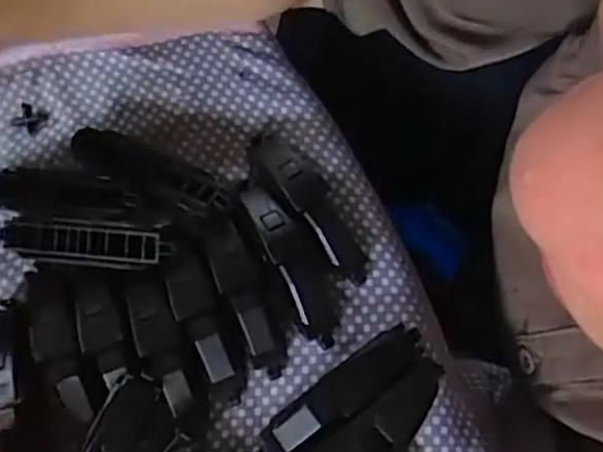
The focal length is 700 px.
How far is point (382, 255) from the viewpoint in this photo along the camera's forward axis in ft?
1.037

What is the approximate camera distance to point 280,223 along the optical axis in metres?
0.298

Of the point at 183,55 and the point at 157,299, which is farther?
the point at 183,55

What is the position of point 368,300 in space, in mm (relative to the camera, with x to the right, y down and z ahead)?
(29, 33, 309)

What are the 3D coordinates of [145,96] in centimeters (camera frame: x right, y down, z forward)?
(-7.6, -6.3, 33.8)

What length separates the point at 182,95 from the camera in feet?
1.106

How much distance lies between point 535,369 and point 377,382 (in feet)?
0.328

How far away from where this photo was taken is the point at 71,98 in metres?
0.338

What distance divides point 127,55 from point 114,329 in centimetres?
13.8

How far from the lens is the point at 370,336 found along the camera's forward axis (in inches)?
11.99

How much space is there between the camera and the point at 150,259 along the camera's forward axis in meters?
0.290

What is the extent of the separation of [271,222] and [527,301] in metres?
0.136

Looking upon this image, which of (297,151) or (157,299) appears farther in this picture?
(297,151)

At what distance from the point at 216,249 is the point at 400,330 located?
85 mm

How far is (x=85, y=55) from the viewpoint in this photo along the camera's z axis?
34.2cm

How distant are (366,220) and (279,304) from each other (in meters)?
0.055

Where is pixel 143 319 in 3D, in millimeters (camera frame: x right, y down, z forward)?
(-65, 38, 287)

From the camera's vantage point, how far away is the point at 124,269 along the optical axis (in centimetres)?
29.2

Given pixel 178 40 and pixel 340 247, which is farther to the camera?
pixel 178 40

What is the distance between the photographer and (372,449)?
278 millimetres

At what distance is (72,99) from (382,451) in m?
0.216
